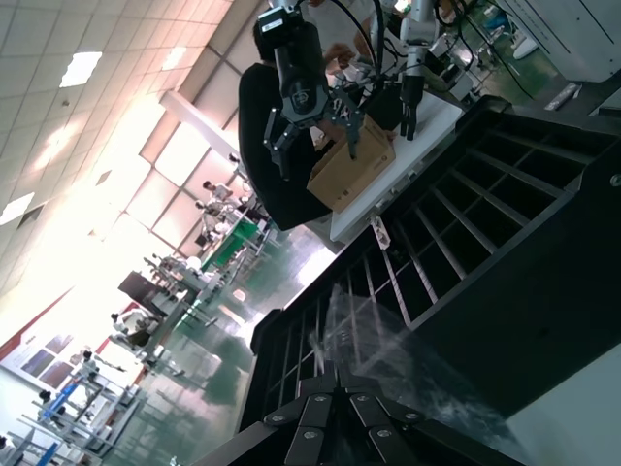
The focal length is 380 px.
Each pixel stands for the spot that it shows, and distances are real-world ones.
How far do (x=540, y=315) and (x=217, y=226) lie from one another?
7.22 metres

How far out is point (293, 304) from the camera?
0.69 meters

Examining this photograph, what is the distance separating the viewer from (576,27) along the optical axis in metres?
1.38

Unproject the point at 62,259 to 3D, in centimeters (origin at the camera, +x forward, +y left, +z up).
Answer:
(740.0, 483.0, -55.9)

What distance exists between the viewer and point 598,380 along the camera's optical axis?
35.9 cm

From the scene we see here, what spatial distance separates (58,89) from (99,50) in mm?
683

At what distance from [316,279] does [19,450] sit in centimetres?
744.8

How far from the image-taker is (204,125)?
719.9 centimetres

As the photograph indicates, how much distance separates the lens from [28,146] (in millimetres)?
4784

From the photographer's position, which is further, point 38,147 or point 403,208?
point 38,147

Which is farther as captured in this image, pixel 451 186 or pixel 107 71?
pixel 107 71

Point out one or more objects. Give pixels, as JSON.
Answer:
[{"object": "packaging", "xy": [389, 340]}]

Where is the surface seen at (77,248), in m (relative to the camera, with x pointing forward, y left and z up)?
(7.434, 4.561, -0.332)

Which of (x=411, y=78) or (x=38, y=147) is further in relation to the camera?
(x=38, y=147)

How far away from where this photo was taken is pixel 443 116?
1.22 metres

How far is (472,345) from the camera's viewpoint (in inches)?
14.38

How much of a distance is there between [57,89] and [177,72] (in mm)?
2739

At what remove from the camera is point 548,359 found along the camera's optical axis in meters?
0.37
